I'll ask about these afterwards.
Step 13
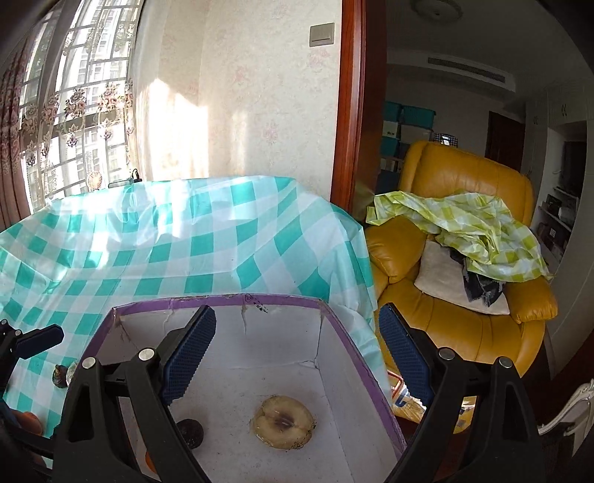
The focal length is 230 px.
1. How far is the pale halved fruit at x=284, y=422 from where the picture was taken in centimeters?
Around 17.8 cm.
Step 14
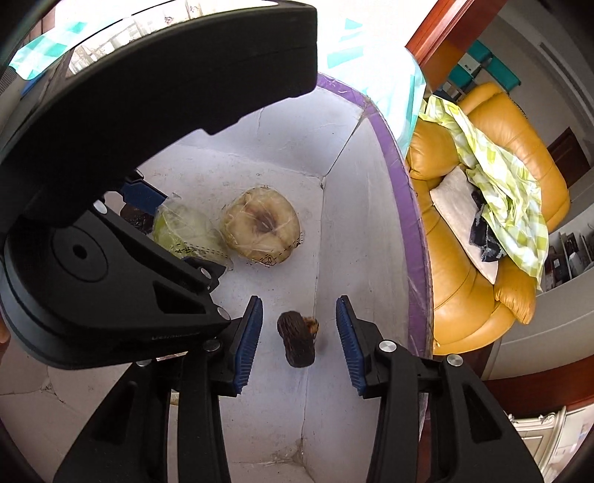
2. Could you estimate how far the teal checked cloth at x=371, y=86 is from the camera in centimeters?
Around 20.5 cm.
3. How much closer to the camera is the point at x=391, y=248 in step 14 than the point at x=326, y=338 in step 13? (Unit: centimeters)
10.9 cm.
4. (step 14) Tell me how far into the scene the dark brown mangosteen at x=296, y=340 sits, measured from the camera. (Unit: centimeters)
Around 14.2 cm.
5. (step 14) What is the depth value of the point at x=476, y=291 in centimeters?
Around 60.3 cm.
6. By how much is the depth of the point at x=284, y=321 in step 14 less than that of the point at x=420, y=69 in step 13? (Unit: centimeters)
259.7 cm.
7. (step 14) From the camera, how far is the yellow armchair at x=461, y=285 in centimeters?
Around 60.7 cm.
